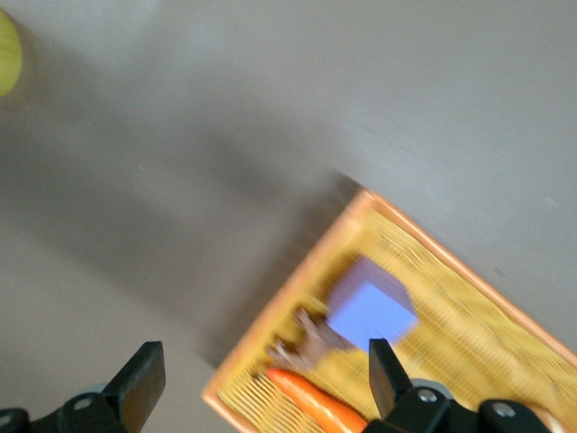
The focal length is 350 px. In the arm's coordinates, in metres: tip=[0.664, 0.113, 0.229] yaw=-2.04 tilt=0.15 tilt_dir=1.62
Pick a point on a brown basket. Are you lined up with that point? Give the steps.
Brown basket: pixel (473, 343)
Going straight down, the gripper lands at: (304, 233)
Error right in the image ~ 0.188 m
Error up in the image ~ -0.123 m
Image right, in the arm's axes = (cos(yaw), sin(yaw)) = (cos(-2.04), sin(-2.04)) = (-0.452, -0.892)
Image up, in the arm's axes = (-sin(yaw), cos(yaw)) = (0.892, -0.452)
Move = error right * image right + error up * image up = 0.188 * (-0.452, -0.892) + (-0.123) * (0.892, -0.452) = (-0.195, -0.112) m
Target = tip + move = (0.664, 0.113) + (-0.195, -0.112) = (0.469, 0.001) m
Length of the move = sqrt((-0.195)**2 + (-0.112)**2) = 0.225 m
Lined up (within 0.02 m)? 0.225 >= 0.02, so no
